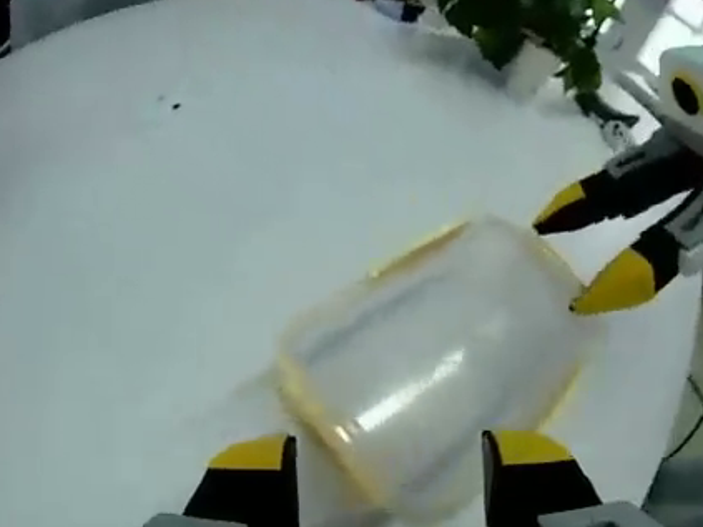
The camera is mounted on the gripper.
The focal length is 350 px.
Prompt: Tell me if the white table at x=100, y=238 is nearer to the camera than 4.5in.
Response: No

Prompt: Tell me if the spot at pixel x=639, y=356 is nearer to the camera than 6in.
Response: No

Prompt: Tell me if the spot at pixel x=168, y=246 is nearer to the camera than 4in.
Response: No

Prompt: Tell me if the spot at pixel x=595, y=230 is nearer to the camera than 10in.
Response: No

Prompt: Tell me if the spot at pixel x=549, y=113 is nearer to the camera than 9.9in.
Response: No

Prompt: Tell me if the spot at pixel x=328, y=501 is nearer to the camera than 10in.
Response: Yes

